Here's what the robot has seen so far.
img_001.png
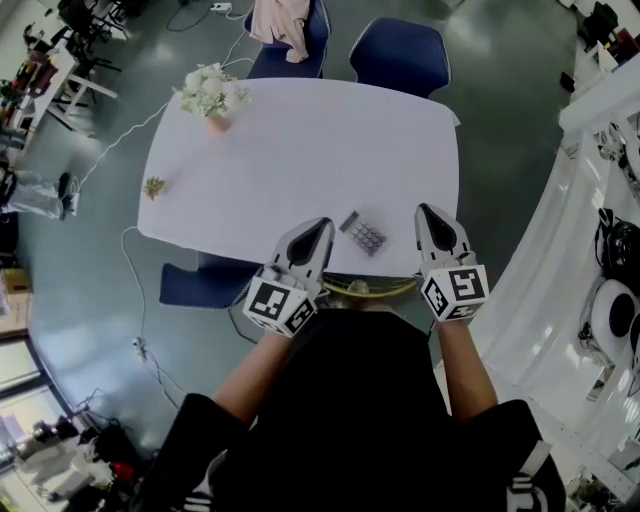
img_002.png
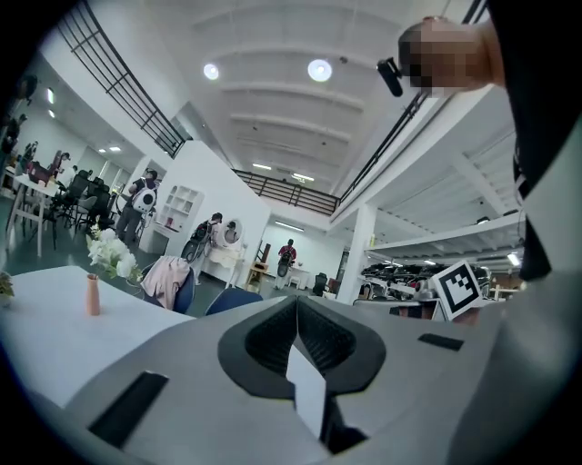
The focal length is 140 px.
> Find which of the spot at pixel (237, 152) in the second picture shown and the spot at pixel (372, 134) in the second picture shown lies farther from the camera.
spot at pixel (237, 152) in the second picture shown
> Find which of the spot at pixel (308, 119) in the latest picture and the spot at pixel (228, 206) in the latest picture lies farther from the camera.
spot at pixel (308, 119) in the latest picture
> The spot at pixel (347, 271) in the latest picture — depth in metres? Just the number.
2.12
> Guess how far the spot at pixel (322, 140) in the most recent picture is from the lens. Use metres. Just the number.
4.96
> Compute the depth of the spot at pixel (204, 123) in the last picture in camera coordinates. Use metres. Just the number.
3.81
